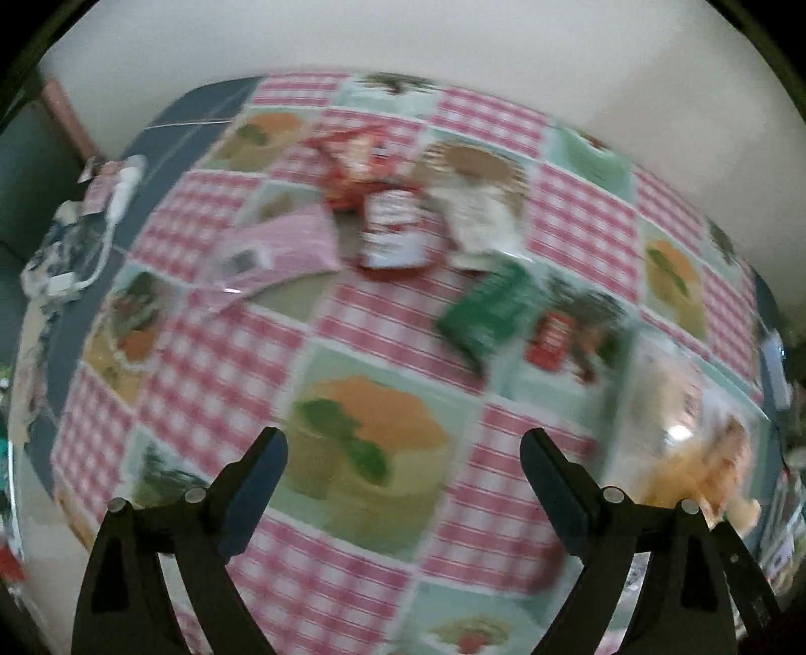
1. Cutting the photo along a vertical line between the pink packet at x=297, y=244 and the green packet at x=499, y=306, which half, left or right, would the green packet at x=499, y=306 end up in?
Right.
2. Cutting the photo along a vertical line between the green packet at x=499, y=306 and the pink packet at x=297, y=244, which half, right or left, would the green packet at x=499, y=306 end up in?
Right.
